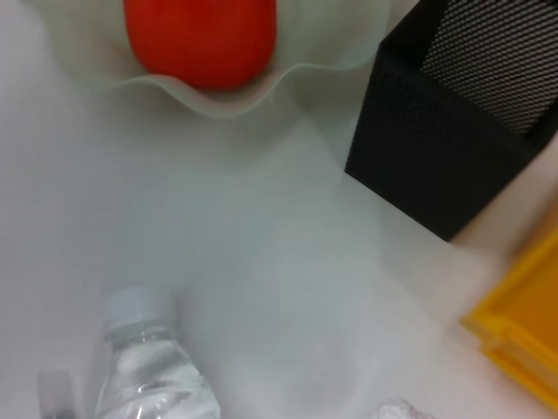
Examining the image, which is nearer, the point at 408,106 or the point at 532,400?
the point at 408,106

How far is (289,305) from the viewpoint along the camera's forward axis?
28.0 cm

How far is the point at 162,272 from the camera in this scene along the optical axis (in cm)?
28.6

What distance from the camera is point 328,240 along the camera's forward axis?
0.29 meters

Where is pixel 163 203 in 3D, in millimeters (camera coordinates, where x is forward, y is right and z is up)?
(299, -69, 4)

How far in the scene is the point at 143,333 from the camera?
0.25m

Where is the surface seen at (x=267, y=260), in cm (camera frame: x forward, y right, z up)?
(28.8, -1.0, -2.7)

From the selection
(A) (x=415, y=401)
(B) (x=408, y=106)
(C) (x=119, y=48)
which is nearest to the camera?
(B) (x=408, y=106)

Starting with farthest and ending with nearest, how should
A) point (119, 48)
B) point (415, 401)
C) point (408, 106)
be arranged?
point (119, 48) → point (415, 401) → point (408, 106)

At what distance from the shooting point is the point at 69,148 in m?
0.31

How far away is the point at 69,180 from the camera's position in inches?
11.96

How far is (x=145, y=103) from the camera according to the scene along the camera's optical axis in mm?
321

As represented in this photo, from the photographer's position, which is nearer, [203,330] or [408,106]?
[408,106]

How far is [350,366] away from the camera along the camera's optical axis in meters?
0.27

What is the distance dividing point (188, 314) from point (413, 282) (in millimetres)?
121

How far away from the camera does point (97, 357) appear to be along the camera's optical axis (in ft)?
0.89

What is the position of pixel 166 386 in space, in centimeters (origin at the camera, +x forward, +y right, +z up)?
(23.4, -5.2, -7.7)

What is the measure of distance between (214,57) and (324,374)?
175mm

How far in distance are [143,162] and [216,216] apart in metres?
0.06

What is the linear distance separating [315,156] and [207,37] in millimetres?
89

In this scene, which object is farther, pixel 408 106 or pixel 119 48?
pixel 119 48

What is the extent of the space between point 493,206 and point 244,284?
14.7cm

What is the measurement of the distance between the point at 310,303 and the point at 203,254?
0.211ft
